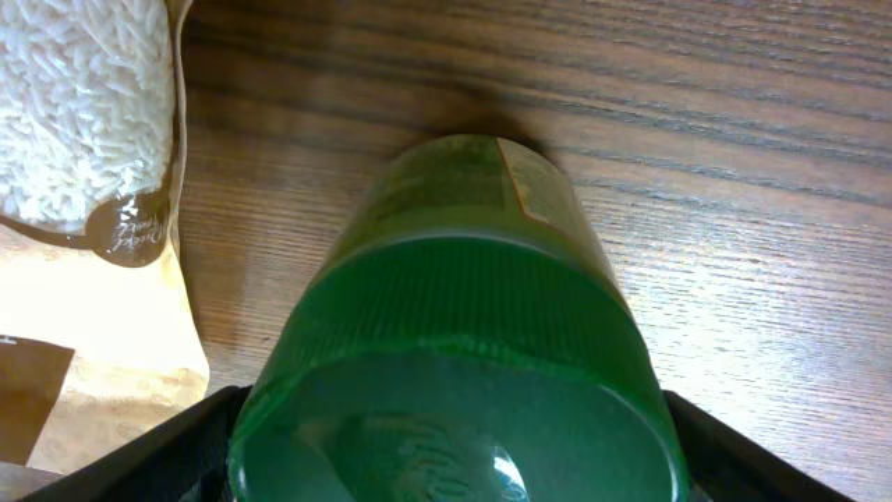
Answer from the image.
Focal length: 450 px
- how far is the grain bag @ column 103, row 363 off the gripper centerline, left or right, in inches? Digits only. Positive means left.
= +4.6
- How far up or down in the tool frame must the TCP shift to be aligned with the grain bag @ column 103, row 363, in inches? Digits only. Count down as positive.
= +1.2
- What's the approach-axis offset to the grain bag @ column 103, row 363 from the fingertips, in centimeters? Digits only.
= 5.2
